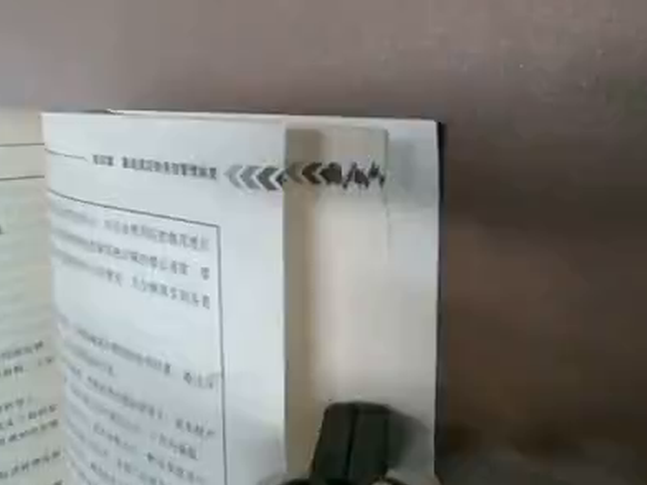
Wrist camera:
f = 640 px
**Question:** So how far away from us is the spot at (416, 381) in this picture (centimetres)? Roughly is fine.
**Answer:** 14 centimetres

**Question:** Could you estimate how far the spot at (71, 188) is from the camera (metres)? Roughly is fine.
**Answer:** 0.19 metres

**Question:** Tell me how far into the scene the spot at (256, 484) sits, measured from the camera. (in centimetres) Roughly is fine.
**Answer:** 16 centimetres

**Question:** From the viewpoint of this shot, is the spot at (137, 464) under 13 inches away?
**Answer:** Yes

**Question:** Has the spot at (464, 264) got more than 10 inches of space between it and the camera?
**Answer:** No

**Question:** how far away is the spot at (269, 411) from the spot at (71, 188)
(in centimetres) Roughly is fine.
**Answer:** 9 centimetres

